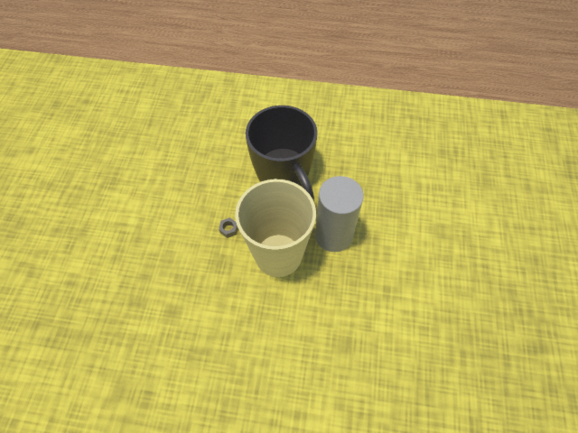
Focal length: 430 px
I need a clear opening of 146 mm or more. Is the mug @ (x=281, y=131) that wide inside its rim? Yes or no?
no

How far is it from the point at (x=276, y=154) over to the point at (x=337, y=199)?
about 158 mm

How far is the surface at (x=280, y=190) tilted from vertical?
about 7 deg

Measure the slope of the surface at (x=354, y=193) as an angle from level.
about 0 deg

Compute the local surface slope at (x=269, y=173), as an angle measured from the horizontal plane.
about 85 deg

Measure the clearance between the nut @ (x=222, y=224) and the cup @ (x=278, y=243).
about 28 mm

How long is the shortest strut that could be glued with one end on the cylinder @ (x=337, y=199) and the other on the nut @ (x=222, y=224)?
about 90 mm

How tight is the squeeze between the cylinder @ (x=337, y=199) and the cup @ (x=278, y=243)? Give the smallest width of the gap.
about 10 mm

